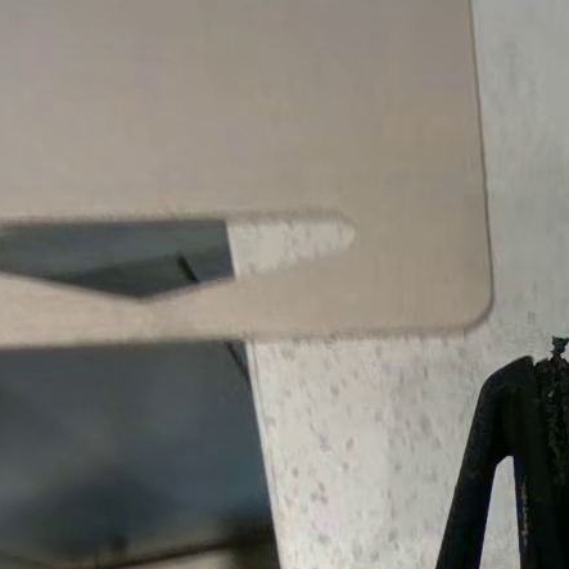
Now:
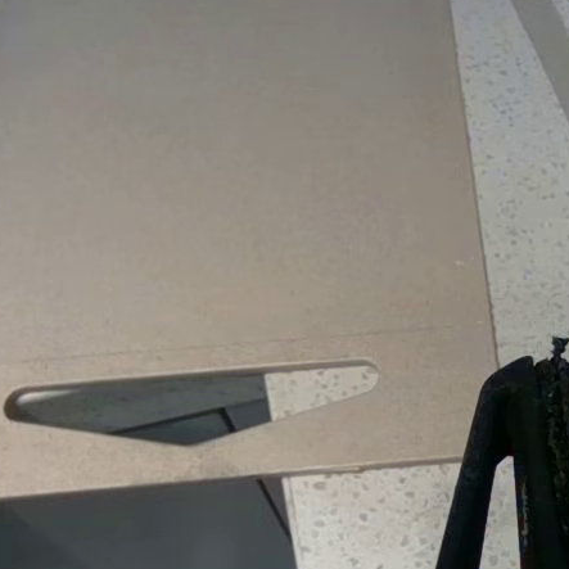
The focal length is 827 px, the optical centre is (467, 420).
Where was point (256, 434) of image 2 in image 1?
[217, 293]
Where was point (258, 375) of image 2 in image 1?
[220, 225]
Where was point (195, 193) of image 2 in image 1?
out of view
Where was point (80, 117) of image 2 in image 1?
out of view
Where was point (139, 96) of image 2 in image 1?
out of view
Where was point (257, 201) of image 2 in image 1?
[220, 14]
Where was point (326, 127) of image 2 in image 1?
out of view
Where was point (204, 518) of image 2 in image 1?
[162, 368]
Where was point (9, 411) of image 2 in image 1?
out of view
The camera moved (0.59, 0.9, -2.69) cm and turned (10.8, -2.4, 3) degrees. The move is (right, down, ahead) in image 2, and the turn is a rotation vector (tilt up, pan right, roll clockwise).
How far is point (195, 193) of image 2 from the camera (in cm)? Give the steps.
Match in image 1: out of view, so can't triangulate
Depth by eye ≈ 38.2 cm
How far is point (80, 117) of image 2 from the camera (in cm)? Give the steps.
Match in image 1: out of view, so can't triangulate
Depth by eye ≈ 40.4 cm
